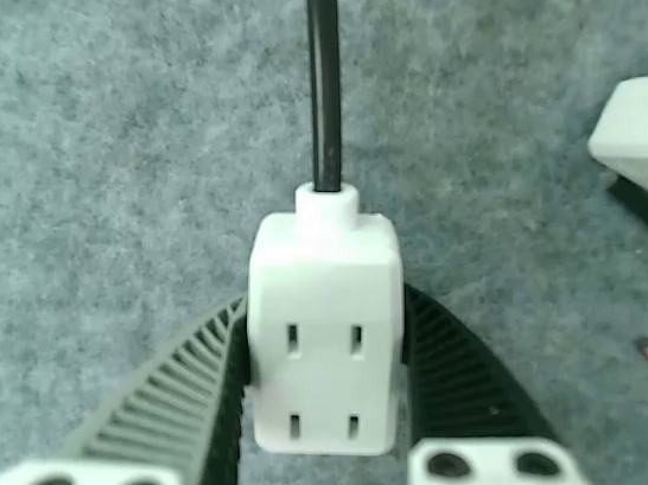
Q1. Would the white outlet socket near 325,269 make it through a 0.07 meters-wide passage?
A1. Yes

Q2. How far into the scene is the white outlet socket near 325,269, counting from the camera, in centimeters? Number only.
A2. 9.9

